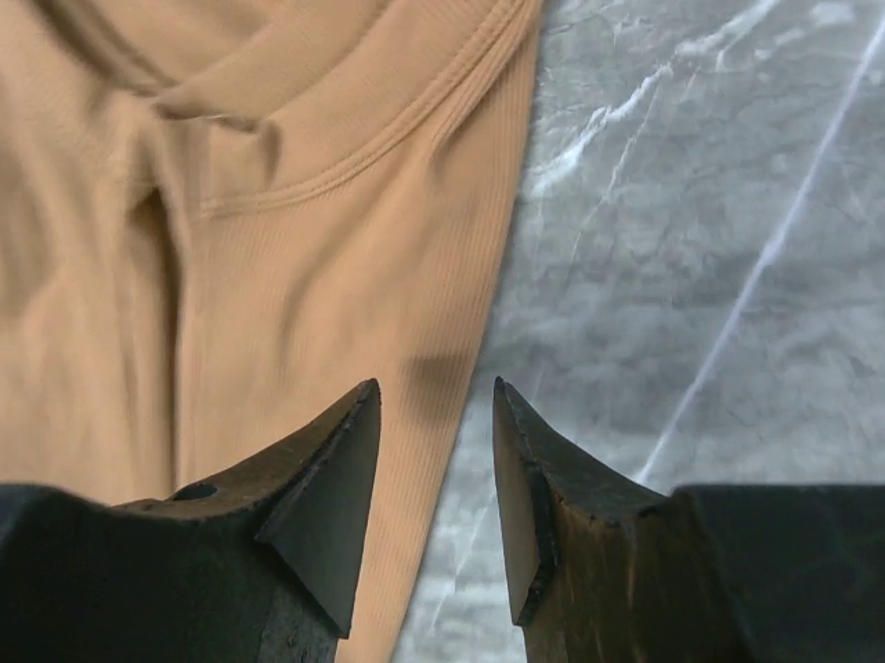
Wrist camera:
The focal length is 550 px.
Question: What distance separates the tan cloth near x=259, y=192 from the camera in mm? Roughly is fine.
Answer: 162 millimetres

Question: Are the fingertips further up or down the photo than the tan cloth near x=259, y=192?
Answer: down

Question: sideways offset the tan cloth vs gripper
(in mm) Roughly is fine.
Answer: left by 53 millimetres

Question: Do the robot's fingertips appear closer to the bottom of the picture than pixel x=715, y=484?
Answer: no

